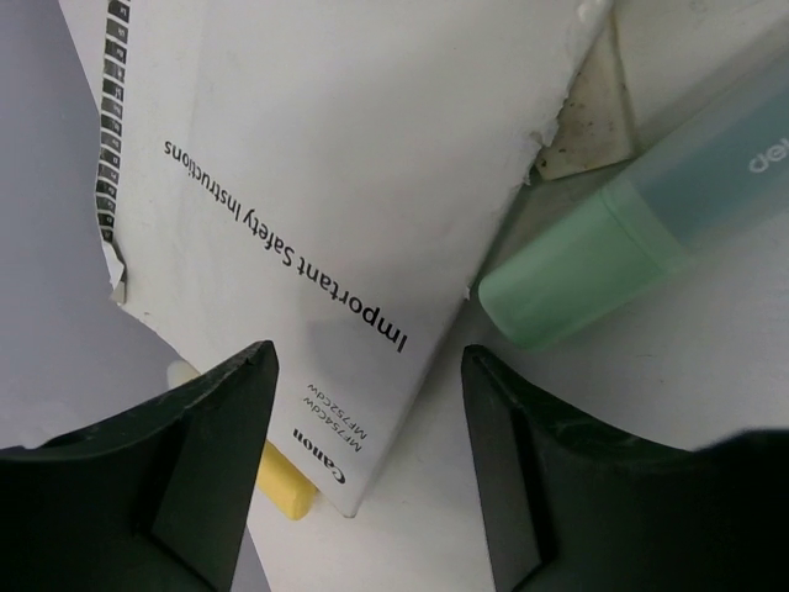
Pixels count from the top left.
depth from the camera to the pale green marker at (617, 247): 100 millimetres.
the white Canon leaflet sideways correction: 8 millimetres left.
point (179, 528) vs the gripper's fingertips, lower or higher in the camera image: Lower.
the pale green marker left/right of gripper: Right.
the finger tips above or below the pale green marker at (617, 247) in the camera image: Below.
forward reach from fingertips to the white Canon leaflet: 53 millimetres.
